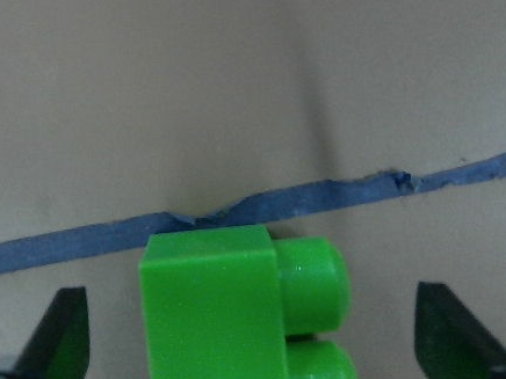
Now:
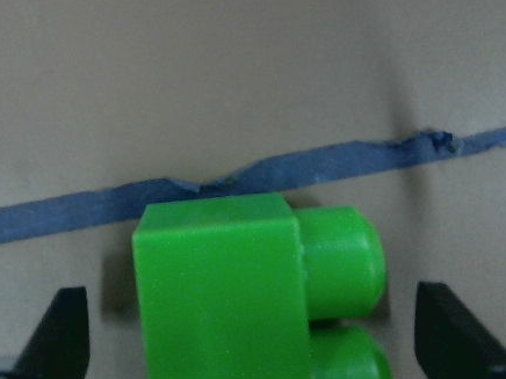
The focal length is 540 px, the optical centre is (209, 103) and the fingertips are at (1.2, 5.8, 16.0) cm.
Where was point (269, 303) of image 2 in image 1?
[252, 320]
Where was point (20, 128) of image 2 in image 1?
[41, 169]
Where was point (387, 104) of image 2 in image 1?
[354, 149]
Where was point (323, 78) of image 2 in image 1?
[299, 126]
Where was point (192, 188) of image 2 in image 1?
[188, 221]
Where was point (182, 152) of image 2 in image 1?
[180, 190]
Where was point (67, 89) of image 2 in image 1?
[81, 137]
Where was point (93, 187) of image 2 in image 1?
[104, 220]
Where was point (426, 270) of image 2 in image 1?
[389, 292]
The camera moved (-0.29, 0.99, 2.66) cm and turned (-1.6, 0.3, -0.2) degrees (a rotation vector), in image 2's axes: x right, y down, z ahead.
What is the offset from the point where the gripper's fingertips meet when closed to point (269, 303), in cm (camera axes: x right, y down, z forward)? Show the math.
Match in image 1: (252, 320)
Lens distortion: small
Without the rotation = (252, 320) rotated by (1.6, -0.3, 0.2) degrees = (248, 303)
Disparity in x = 248 - 269 = -21 px
Pixels from centre = 248 - 209 = 39 px
Depth = (focal length * move right - pixels from centre * move ahead) / disparity = (540 * (-0.29) - 39 * 2.66) / (-21) = (-156.6 - 103.74) / (-21) = -260.34 / (-21) = 12.4 cm
Right of the camera = (x - centre x) * depth / focal length = (269 - 209) * 12.4 / 540 = 1.4 cm
Down from the camera = (y - centre y) * depth / focal length = (303 - 103) * 12.4 / 540 = 4.6 cm
Offset = (right, down, depth) - fingertips = (1.4, 4.6, 12.4) - (1.2, 5.8, 16.0) = (0.2, -1.2, -3.6) cm
Between the fingers? maybe
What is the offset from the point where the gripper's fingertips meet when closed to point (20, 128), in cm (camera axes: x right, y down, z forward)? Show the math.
Match in image 1: (41, 169)
Lens distortion: small
Without the rotation = (41, 169) rotated by (1.6, -0.3, 0.2) degrees = (38, 153)
Disparity in y = 153 - 128 = 25 px
Pixels from centre = 153 - 103 = 50 px
Depth = (focal length * move down - pixels from centre * move ahead) / disparity = (540 * 0.99 - 50 * 2.66) / 25 = (534.6 - 133) / 25 = 401.6 / 25 = 16.1 cm
Right of the camera = (x - centre x) * depth / focal length = (20 - 209) * 16.1 / 540 = -5.6 cm
Down from the camera = (y - centre y) * depth / focal length = (128 - 103) * 16.1 / 540 = 0.7 cm
Offset = (right, down, depth) - fingertips = (-5.6, 0.7, 16.1) - (1.2, 5.8, 16.0) = (-6.8, -5.1, 0.1) cm
Between the fingers? no
